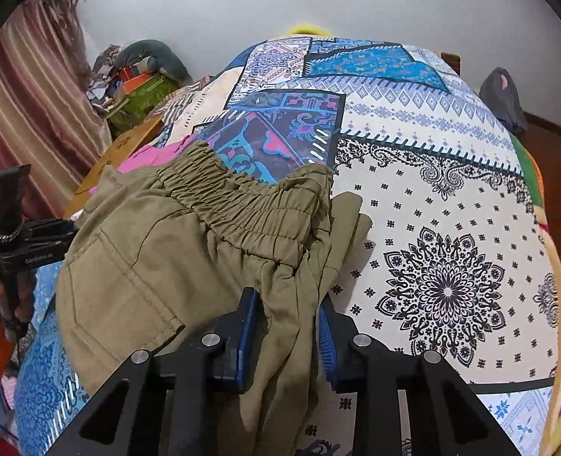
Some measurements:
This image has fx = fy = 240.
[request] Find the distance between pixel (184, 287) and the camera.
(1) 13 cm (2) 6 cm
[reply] (1) 13 cm
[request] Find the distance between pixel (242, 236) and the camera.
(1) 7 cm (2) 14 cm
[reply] (2) 14 cm
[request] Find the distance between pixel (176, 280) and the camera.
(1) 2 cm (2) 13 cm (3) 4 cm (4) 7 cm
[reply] (2) 13 cm
